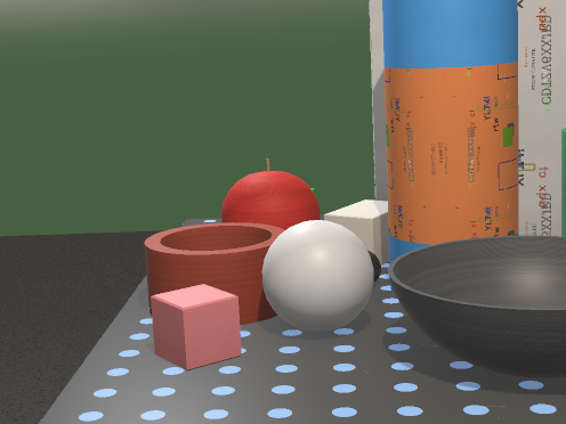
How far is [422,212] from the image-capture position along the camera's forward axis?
0.675 metres

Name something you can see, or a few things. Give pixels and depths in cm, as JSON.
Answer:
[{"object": "bowl", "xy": [539, 285], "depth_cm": 63.1}, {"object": "ball", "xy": [317, 276], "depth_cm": 59.9}, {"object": "cube", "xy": [196, 326], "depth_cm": 57.5}]

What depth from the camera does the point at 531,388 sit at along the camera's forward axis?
1.737 ft

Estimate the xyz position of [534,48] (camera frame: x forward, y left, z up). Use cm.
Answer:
(82.4, -20.0, 13.0)

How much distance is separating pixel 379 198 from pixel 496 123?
0.680 feet

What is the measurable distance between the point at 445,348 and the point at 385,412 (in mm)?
61

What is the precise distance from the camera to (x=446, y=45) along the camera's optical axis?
64.8 cm

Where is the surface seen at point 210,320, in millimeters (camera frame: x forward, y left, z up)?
(580, 41, -62)

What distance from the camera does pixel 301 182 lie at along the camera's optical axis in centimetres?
79.8

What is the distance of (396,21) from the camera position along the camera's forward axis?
665 mm

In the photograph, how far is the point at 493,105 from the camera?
25.96 inches

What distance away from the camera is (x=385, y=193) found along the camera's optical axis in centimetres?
85.5

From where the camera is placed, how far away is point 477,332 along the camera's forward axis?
1.675 ft
